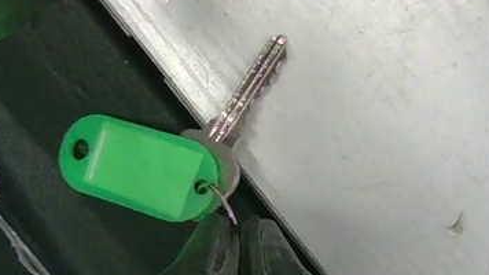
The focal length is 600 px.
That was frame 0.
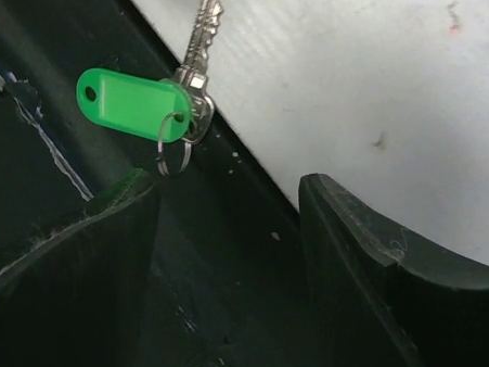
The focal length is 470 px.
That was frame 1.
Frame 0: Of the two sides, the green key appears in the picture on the left.
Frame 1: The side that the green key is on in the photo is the left.
